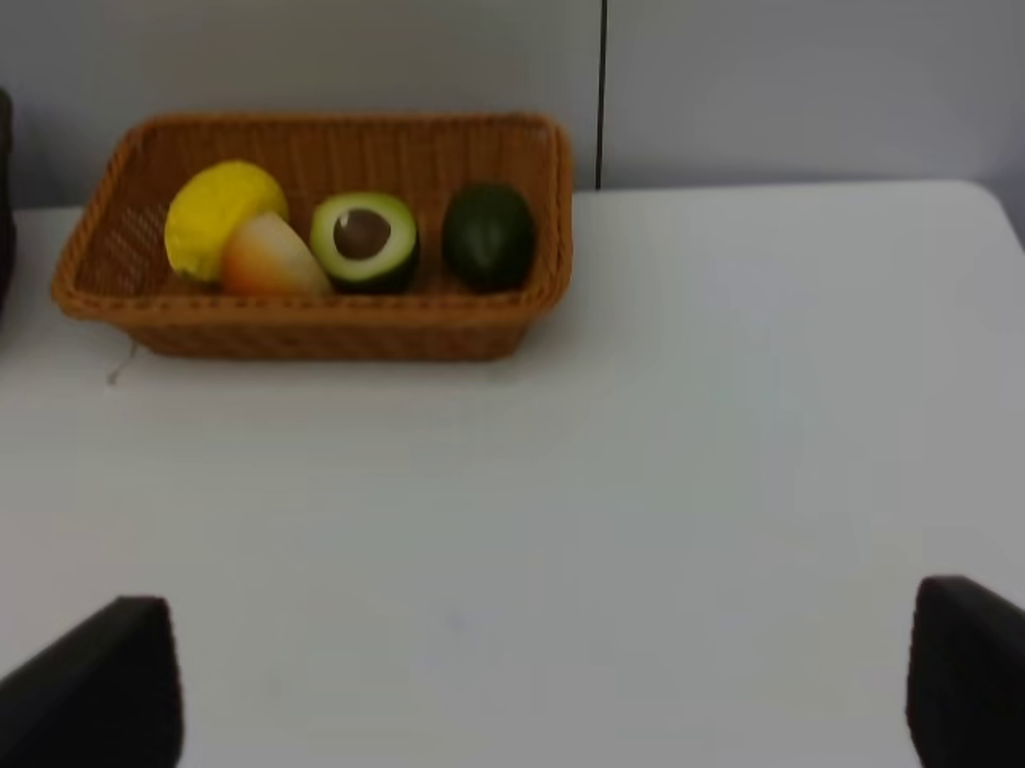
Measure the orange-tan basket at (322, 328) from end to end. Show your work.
Physical size: about 31.7 cm
Endpoints: (69, 237), (570, 237)
Apparent size = 570 - 69 = 501 px
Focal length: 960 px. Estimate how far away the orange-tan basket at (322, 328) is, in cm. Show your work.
Distance = focal length * physical size / apparent size = 960 * 31.7 / 501 = 60.7 cm
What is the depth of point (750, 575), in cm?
50.2
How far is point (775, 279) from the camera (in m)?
0.664
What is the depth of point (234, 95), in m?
0.739
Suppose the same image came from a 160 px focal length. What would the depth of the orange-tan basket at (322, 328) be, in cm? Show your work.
Distance = focal length * physical size / apparent size = 160 * 31.7 / 501 = 10.1 cm
